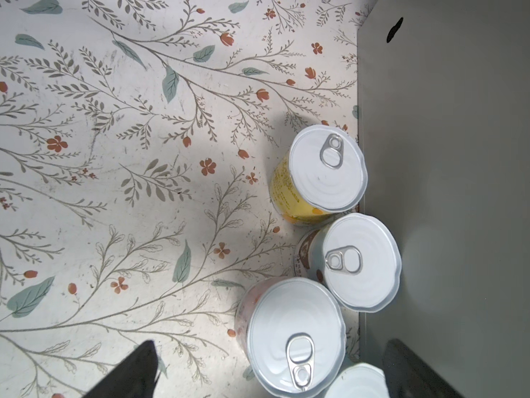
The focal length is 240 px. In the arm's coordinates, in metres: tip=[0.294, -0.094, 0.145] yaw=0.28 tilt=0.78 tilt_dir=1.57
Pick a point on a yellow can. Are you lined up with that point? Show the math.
Yellow can: pixel (326, 168)
Spot straight below the gripper: (230, 317)
Offset right in the image ≈ 0.071 m
Offset up in the image ≈ 0.117 m
Image right, in the arm's axes = (cos(yaw), sin(yaw)) = (cos(0.28), sin(0.28)) = (0.961, 0.276)
Image up, in the arm's axes = (-sin(yaw), cos(yaw)) = (-0.276, 0.961)
Move = offset right × image right + offset up × image up = 0.071 × (0.961, 0.276) + 0.117 × (-0.276, 0.961) = (0.036, 0.132) m
New position = tip + move = (0.294, -0.094) + (0.036, 0.132) = (0.330, 0.038) m
Distance to move = √(0.036² + 0.132²) = 0.137 m
Lined up (within 0.02 m)? 0.137 ≥ 0.02, so no
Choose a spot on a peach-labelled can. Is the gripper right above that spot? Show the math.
Peach-labelled can: pixel (294, 336)
Spot straight below the gripper: (230, 317)
Offset right in the image ≈ 0.039 m
Offset up in the image ≈ -0.007 m
Image right, in the arm's axes = (cos(yaw), sin(yaw)) = (cos(0.28), sin(0.28)) = (0.961, 0.276)
Image up, in the arm's axes = (-sin(yaw), cos(yaw)) = (-0.276, 0.961)
Move = offset right × image right + offset up × image up = 0.039 × (0.961, 0.276) + (-0.007) × (-0.276, 0.961) = (0.039, 0.004) m
New position = tip + move = (0.294, -0.094) + (0.039, 0.004) = (0.333, -0.090) m
Distance to move = √(0.039² + 0.004²) = 0.039 m
Lined up (within 0.02 m)? 0.039 ≥ 0.02, so no
